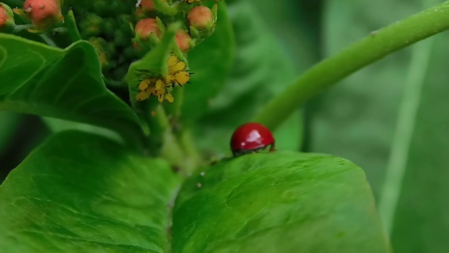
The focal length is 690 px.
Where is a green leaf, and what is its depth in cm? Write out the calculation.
Location: (277, 207)
Endpoints: (174, 209), (375, 207)
Apparent span = sqrt((375 - 174)^2 + (209 - 207)^2) = 201 px
Physical span ≈ 2.3 cm
Distance from the camera = focal length * physical span / apparent span = 690 * 2.3 / 201 = 7.9 cm
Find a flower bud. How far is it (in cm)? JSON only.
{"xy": [147, 28], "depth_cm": 8.2}
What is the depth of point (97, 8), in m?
0.090
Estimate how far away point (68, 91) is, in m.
0.091
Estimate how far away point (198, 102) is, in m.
0.119
